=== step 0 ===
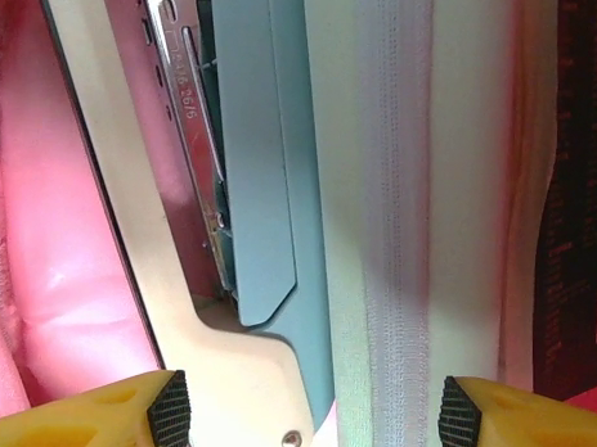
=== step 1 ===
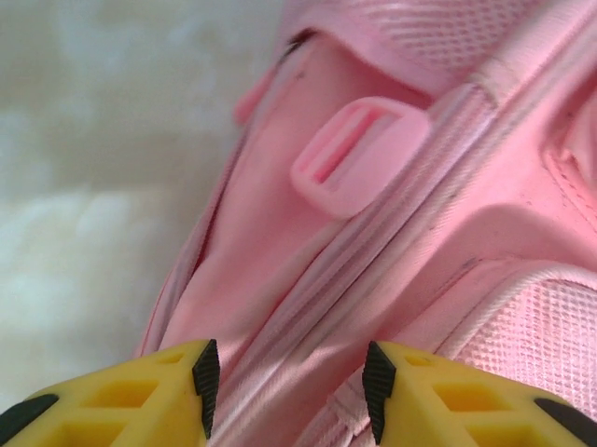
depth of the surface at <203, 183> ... 14.8cm
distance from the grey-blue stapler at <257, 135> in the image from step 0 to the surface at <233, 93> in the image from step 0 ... 1.2cm
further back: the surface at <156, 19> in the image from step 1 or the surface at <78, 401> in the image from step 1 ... the surface at <156, 19> in the image from step 1
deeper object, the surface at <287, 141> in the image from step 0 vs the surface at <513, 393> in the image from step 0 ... the surface at <287, 141> in the image from step 0
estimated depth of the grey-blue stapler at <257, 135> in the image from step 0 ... 13.4cm
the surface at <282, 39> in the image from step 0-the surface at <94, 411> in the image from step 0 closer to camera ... the surface at <94, 411> in the image from step 0
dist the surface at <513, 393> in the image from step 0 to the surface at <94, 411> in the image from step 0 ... 6.5cm
